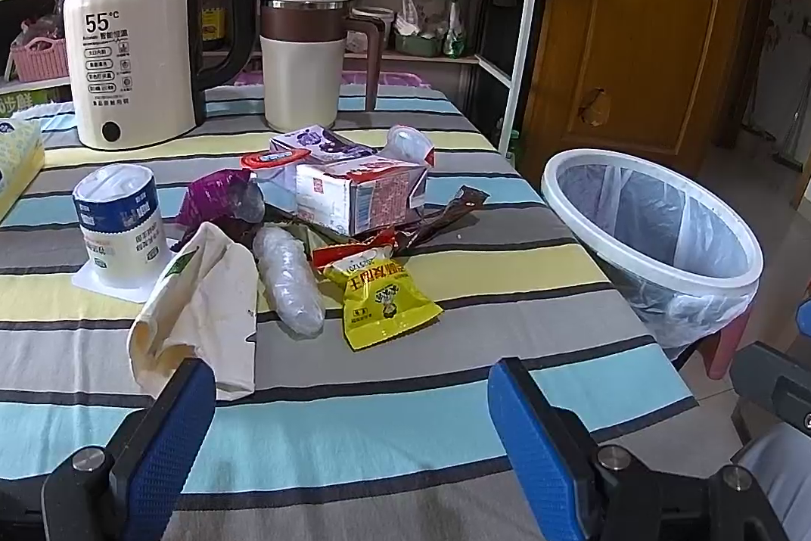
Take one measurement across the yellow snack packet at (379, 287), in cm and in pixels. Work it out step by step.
Real size ≈ 4.8 cm
Endpoints: (365, 249), (397, 334)
Size in the image = √((397 - 365)² + (334 - 249)²) = 91 px
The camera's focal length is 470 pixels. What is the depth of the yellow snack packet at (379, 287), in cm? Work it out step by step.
Depth = focal length × real size / size in the image = 470 × 4.8 / 91 = 24.8 cm
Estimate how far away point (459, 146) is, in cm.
44.8
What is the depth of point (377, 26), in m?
0.389
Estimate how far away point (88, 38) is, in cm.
34.2
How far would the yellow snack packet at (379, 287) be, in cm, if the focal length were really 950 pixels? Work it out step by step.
Depth = focal length × real size / size in the image = 950 × 4.8 / 91 = 50.1 cm
